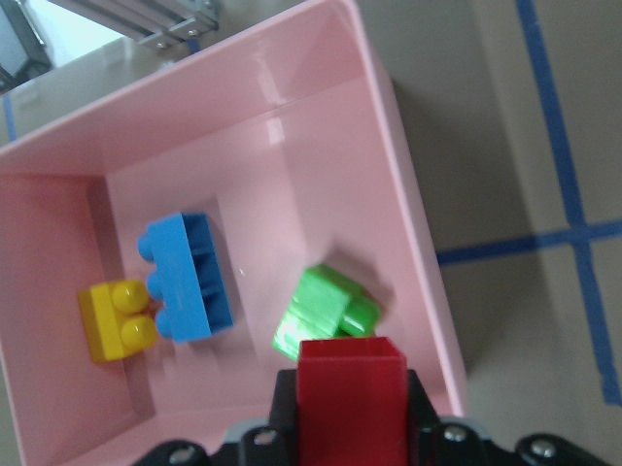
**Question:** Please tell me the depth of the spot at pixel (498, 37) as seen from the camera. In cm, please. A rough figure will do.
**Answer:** 29 cm.

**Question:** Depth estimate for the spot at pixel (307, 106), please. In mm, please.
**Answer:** 336 mm.

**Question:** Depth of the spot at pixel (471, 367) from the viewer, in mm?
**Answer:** 305 mm.

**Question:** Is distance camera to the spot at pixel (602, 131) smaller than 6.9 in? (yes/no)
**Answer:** No.

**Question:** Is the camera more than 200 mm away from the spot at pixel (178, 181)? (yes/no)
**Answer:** Yes.

